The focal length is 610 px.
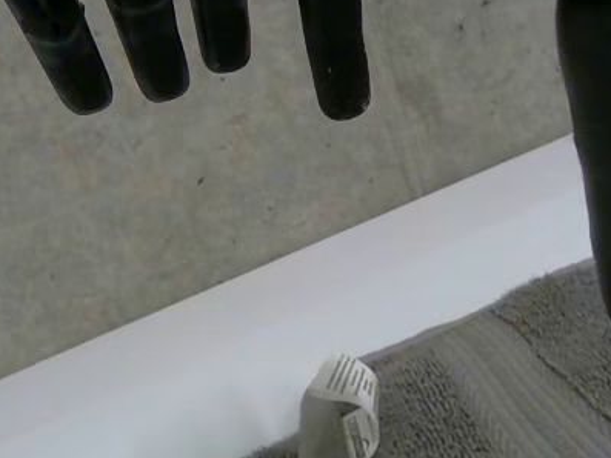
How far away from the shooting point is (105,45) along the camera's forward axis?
0.537 metres

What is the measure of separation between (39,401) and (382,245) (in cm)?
30.3

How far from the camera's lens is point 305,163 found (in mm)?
603

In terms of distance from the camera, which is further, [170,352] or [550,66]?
[550,66]

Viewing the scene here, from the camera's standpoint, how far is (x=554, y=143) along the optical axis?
66.8 centimetres

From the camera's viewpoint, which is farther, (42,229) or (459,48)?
(459,48)

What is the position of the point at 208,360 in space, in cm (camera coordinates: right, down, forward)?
(-6.7, 9.2, 42.2)

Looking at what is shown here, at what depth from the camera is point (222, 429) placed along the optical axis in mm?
327

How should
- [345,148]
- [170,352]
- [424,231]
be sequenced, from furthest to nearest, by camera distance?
[345,148] → [424,231] → [170,352]

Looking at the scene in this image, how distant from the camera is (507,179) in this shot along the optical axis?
0.603 m

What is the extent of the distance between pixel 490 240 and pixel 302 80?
248mm

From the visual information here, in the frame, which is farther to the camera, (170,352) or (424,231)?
(424,231)

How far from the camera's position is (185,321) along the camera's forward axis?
0.520 meters

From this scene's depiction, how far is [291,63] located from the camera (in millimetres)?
586

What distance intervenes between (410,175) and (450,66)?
0.400 ft

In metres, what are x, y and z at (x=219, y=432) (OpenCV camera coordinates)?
(-0.047, 0.111, 0.327)

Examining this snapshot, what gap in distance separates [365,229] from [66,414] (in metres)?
0.315

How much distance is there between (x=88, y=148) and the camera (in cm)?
54.7

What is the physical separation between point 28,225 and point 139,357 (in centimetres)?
16.7

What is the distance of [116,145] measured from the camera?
55.3 centimetres

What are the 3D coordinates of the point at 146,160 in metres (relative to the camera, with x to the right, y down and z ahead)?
(-0.145, -0.063, 0.561)

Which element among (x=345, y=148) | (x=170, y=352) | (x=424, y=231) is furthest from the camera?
(x=345, y=148)

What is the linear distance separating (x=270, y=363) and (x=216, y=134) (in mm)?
265
